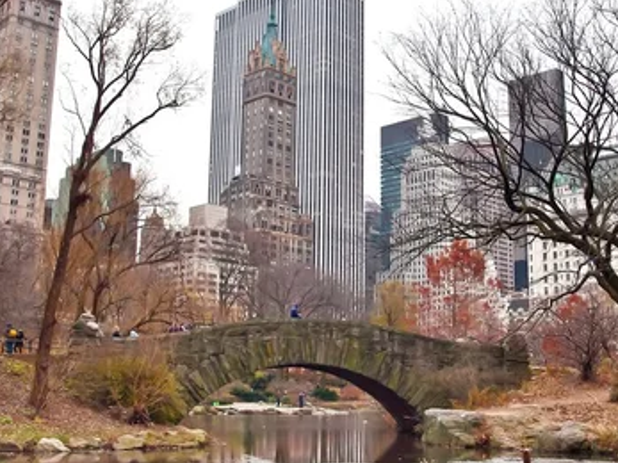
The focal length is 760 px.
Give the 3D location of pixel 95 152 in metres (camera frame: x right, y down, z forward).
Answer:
(-5.41, -2.01, 19.52)

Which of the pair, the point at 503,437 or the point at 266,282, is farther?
the point at 266,282

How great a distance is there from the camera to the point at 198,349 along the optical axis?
19927 mm

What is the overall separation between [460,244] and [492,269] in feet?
97.8

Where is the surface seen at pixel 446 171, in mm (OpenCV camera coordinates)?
(3456, -1499, 19081)

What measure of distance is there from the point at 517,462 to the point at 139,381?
360 inches

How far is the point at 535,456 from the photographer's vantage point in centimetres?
1510

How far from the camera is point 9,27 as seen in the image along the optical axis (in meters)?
24.6

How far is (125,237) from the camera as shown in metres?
26.0

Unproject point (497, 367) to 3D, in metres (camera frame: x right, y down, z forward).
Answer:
(5.87, 4.23, 23.46)

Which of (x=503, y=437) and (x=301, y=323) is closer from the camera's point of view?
(x=503, y=437)

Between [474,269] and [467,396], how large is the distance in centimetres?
2247

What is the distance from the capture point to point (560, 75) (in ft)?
52.0

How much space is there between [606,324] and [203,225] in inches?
2175

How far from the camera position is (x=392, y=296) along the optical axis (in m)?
48.1

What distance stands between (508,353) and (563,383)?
6.42 feet

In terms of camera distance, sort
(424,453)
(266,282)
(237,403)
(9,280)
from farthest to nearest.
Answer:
(266,282)
(237,403)
(9,280)
(424,453)

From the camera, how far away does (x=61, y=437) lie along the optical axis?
15.6 m

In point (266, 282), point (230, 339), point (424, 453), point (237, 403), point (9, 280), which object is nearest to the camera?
point (424, 453)

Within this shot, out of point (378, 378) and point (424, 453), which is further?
point (378, 378)

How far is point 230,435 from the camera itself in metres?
23.8

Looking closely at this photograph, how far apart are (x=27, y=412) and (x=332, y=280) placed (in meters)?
50.7

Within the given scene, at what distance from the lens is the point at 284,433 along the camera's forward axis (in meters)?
25.6
